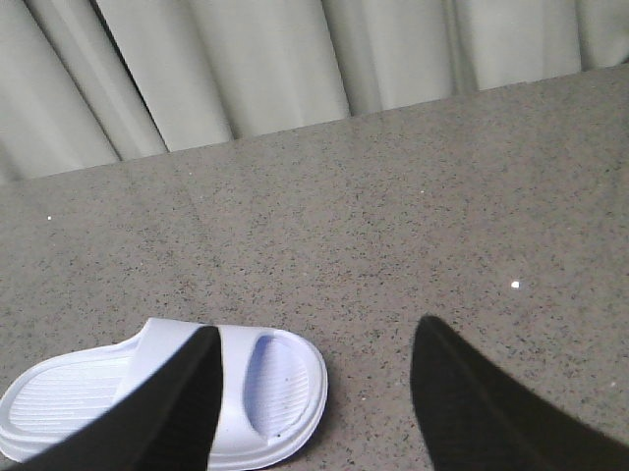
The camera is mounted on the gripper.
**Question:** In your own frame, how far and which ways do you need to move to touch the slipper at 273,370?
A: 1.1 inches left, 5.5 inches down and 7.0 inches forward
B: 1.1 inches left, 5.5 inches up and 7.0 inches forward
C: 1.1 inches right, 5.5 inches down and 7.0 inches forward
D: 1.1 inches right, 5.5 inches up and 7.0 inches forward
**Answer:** A

